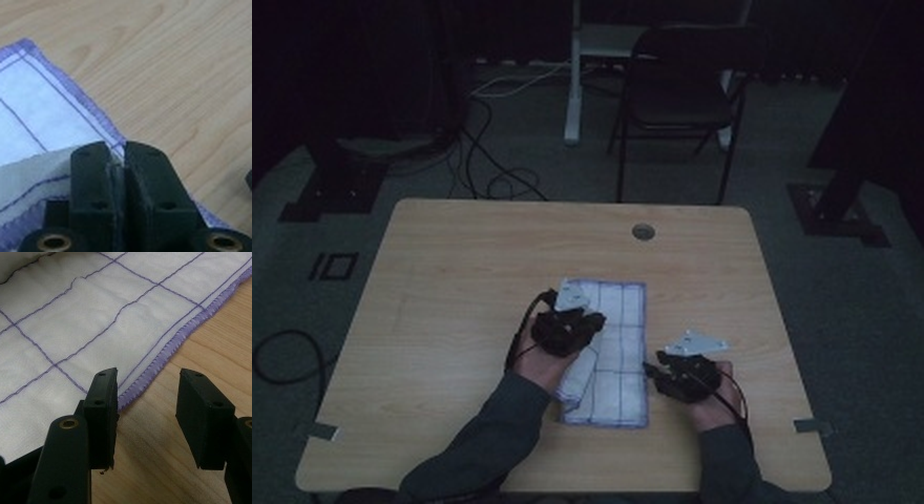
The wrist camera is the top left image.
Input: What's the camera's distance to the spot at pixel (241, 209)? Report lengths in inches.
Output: 9
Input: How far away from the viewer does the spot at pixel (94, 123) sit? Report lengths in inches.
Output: 9
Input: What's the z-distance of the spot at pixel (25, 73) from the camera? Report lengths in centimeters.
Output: 25
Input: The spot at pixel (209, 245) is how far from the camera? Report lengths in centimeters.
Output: 7
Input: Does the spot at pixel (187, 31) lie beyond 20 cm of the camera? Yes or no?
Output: Yes
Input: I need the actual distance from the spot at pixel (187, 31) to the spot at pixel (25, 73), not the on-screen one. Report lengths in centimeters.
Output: 13
